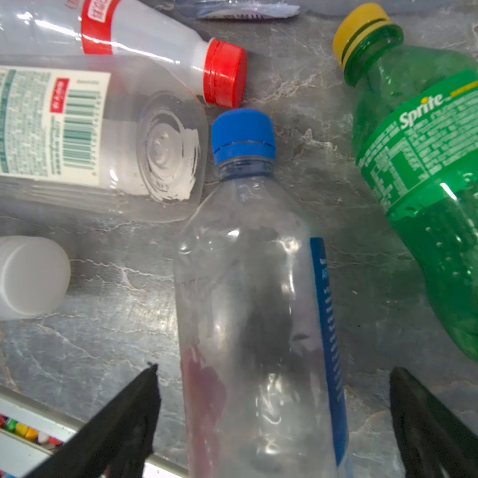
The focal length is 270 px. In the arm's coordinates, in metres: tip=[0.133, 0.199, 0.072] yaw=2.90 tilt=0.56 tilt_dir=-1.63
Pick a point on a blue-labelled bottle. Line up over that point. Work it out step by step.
Blue-labelled bottle: at (263, 381)
Going straight down, the gripper lands at: (271, 383)
Gap right in the image ≈ -0.002 m
Gap up in the image ≈ 0.001 m
Image right, in the arm's axes = (cos(yaw), sin(yaw)) = (cos(2.90), sin(2.90)) = (-0.971, 0.239)
Image up, in the arm's axes = (-sin(yaw), cos(yaw)) = (-0.239, -0.971)
Move = gap right × image right + gap up × image up = -0.002 × (-0.971, 0.239) + 0.001 × (-0.239, -0.971) = (0.002, -0.001) m
Goal = tip + move = (0.133, 0.199) + (0.002, -0.001) = (0.135, 0.198) m
Length of the move = √(0.002² + (-0.001)²) = 0.002 m
Lined up to begin with (within 0.02 m)? 0.002 < 0.02, so yes
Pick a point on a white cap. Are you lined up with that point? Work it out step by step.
White cap: at (16, 276)
Going straight down, the gripper lands at: (271, 383)
Gap right in the image ≈ -0.126 m
Gap up in the image ≈ 0.033 m
Image right, in the arm's axes = (cos(yaw), sin(yaw)) = (cos(2.90), sin(2.90)) = (-0.971, 0.239)
Image up, in the arm's axes = (-sin(yaw), cos(yaw)) = (-0.239, -0.971)
Move = gap right × image right + gap up × image up = -0.126 × (-0.971, 0.239) + 0.033 × (-0.239, -0.971) = (0.114, -0.062) m
Goal = tip + move = (0.133, 0.199) + (0.114, -0.062) = (0.247, 0.137) m
Length of the move = √(0.114² + (-0.062)²) = 0.130 m
Lined up (within 0.02 m)? 0.130 ≥ 0.02, so no
